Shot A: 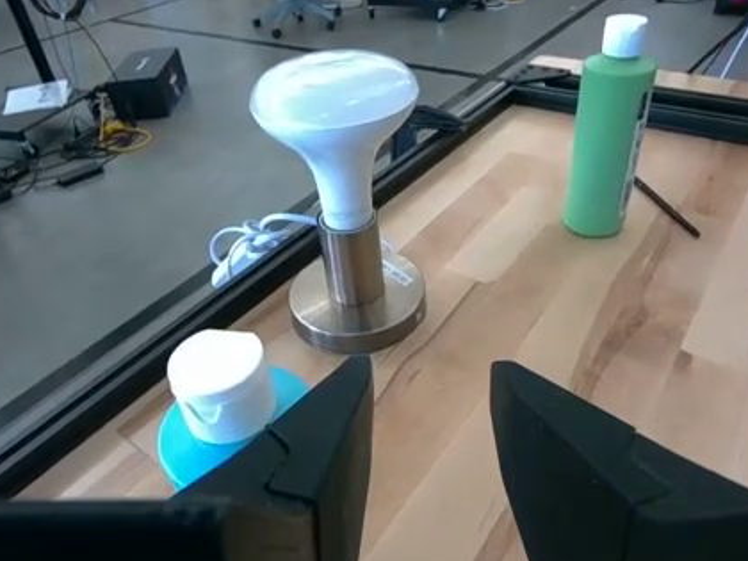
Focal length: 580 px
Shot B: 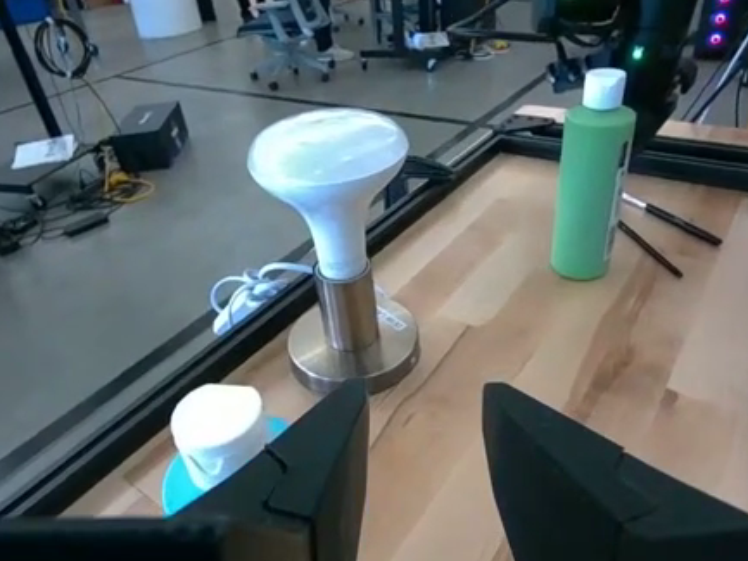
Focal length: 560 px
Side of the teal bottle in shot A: right.
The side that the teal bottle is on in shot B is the right.
